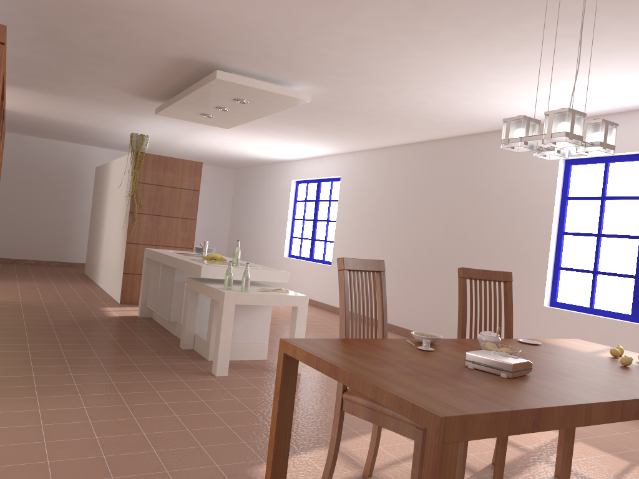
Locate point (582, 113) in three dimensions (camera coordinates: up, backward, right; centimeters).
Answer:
(46, -204, 97)

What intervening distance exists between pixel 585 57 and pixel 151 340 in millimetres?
4267

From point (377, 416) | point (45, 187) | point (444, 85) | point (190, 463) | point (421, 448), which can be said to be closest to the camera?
point (421, 448)

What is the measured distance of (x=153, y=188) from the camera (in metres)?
7.33

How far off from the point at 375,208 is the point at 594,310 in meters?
3.51

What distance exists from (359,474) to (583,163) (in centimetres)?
384

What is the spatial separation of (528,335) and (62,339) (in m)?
4.36

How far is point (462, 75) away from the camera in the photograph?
4.27 m

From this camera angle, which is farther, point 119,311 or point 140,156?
point 140,156

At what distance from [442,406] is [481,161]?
5.16 meters

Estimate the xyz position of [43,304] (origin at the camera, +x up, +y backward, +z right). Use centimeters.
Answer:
(-77, -654, -327)

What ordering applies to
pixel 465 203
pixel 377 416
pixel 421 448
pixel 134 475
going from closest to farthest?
pixel 421 448 → pixel 377 416 → pixel 134 475 → pixel 465 203

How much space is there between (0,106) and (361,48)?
2.59 m

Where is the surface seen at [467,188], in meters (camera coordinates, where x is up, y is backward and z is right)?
(0.58, -6.34, 1.69)

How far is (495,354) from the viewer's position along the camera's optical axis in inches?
77.3

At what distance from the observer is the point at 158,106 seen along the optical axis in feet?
20.8

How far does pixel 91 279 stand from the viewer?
9.57 metres

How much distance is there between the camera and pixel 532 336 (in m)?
5.40

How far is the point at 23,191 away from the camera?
35.2ft

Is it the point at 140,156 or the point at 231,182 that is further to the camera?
the point at 231,182

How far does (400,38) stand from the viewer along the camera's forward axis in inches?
143

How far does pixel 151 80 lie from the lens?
5.45 m

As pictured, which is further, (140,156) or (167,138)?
(167,138)
